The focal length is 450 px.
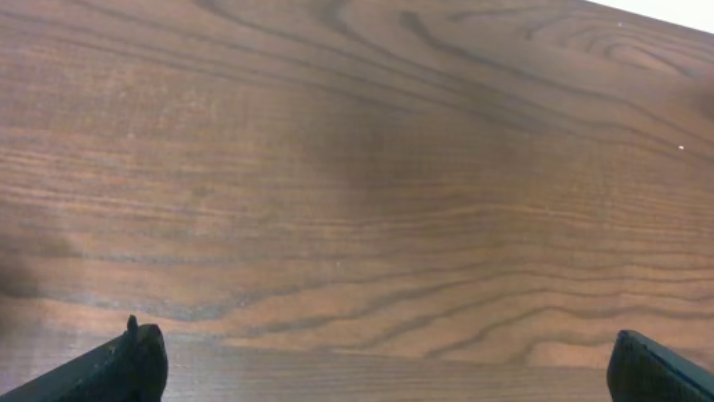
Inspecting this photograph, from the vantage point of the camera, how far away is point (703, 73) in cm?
44.5

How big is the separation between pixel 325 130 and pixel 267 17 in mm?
107

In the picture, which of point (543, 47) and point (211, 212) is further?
point (543, 47)

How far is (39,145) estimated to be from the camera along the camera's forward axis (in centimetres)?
31.2

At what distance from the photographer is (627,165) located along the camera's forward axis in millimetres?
396

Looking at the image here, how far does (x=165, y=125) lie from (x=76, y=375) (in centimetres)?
28.5

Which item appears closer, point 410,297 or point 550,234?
point 410,297

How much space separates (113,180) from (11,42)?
123 millimetres

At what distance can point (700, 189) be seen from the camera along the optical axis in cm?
40.6

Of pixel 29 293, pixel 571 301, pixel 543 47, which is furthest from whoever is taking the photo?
pixel 543 47

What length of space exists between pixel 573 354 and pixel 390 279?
159mm

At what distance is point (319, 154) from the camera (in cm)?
34.5

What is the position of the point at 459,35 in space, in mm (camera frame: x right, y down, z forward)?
(92, -149, 397)

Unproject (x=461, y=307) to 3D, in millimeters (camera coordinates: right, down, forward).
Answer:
(79, 80, 333)

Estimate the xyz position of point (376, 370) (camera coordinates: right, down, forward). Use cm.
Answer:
(1.4, 11.8, 31.1)

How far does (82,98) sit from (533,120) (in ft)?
1.16

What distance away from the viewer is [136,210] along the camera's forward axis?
31.2cm

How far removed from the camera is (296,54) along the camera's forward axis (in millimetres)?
363

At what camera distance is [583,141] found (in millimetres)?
393

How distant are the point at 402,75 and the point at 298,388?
10.01 inches

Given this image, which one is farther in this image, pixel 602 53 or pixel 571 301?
pixel 602 53

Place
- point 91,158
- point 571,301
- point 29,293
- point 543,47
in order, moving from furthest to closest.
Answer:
point 543,47 → point 571,301 → point 91,158 → point 29,293

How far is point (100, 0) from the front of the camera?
0.34 metres
